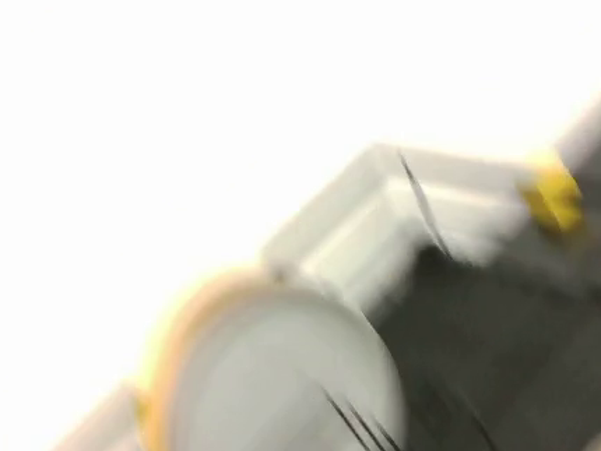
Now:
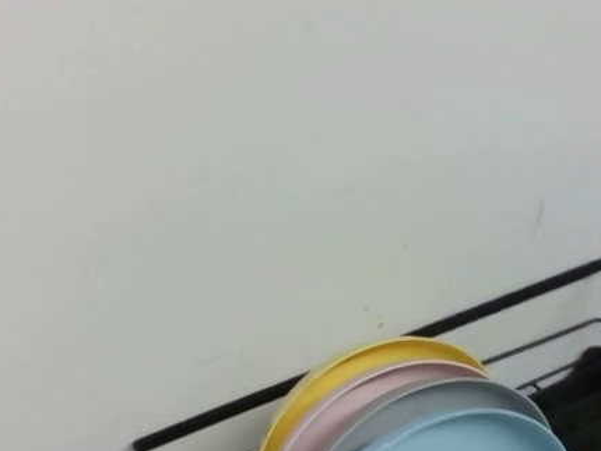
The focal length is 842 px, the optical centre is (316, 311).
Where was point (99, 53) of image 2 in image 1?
out of view
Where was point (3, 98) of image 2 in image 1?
out of view
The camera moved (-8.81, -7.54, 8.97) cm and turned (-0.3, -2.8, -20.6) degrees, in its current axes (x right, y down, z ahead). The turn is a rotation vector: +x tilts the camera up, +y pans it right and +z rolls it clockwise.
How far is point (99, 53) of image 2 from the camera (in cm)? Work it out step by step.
Same point in image 1: out of view, so can't triangulate
Depth ≈ 48.6 cm
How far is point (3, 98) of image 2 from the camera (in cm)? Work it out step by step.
Same point in image 1: out of view, so can't triangulate
Depth ≈ 47.7 cm
